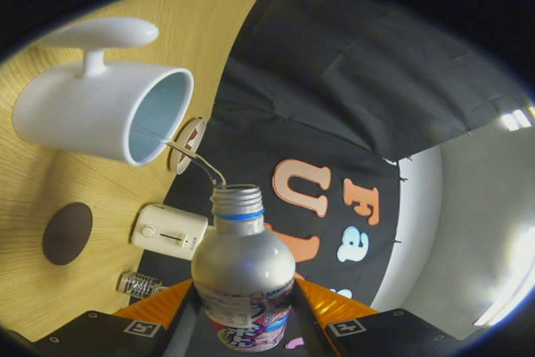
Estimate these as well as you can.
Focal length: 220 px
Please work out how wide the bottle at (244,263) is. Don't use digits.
six centimetres
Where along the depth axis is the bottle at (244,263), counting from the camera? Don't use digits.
eleven centimetres
